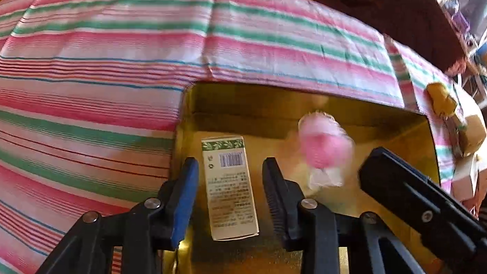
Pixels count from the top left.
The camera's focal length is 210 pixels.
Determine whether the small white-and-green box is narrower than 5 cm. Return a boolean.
True
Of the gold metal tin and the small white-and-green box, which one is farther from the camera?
The gold metal tin
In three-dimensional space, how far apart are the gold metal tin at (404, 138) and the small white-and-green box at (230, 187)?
23.6 cm
